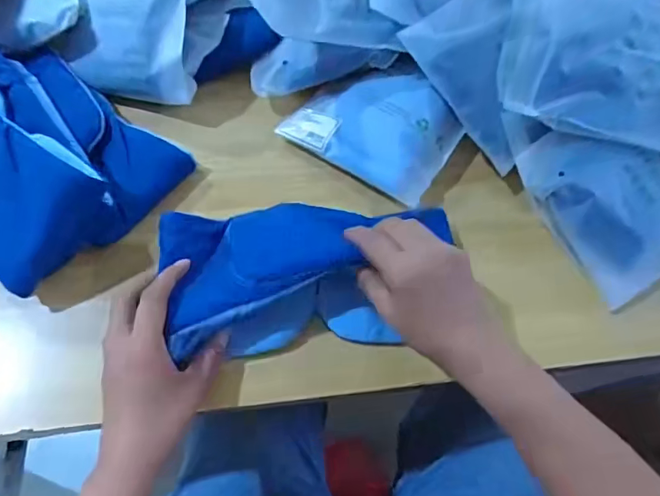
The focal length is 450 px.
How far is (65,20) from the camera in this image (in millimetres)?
442

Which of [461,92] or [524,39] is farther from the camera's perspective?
[461,92]

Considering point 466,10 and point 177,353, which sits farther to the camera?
point 466,10

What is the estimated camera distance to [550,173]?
0.42 metres

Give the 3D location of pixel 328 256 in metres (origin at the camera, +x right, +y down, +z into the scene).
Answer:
(-0.002, 0.007, 0.363)

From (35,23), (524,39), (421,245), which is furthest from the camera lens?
(35,23)

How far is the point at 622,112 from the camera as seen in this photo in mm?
403

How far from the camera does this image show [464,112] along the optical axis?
1.460ft

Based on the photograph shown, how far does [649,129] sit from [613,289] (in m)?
0.15

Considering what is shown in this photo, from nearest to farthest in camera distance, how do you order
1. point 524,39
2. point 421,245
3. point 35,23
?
point 421,245
point 524,39
point 35,23

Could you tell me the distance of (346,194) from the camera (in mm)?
441

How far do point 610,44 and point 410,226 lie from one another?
244mm

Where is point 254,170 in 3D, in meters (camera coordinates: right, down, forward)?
(-0.076, -0.078, 0.457)

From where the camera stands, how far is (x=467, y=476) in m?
0.48

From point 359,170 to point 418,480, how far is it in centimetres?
34.1

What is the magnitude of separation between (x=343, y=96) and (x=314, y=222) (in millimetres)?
167

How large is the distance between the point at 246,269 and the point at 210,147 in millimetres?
173

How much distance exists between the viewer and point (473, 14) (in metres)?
0.45

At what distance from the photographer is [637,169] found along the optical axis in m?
0.42

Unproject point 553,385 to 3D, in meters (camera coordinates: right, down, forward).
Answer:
(0.155, 0.095, 0.315)

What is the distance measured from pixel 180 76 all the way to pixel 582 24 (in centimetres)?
37.1

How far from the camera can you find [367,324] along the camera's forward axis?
0.38 m

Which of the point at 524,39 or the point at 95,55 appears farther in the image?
the point at 95,55
